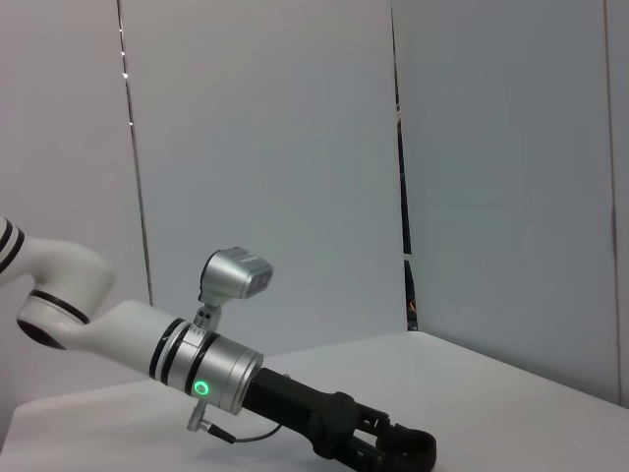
(1) Which one is closer up, the point at column 438, row 455 or the point at column 5, row 166?
Solution: The point at column 438, row 455
(2) Which one is closer up, the point at column 424, row 54 or the point at column 403, row 430?
Solution: The point at column 403, row 430
(3) Which one is closer up, the point at column 37, row 108 or the point at column 317, row 242?
Solution: The point at column 37, row 108
(4) Report the point-to-point distance between the point at column 194, row 263 and the point at column 317, row 242.
Solution: 18.9cm
(5) Between the point at column 5, row 166 and the point at column 424, row 54, what's the distance?
Solution: 58.8cm
(6) please estimate depth for the point at column 194, row 263
Solution: 84.0cm
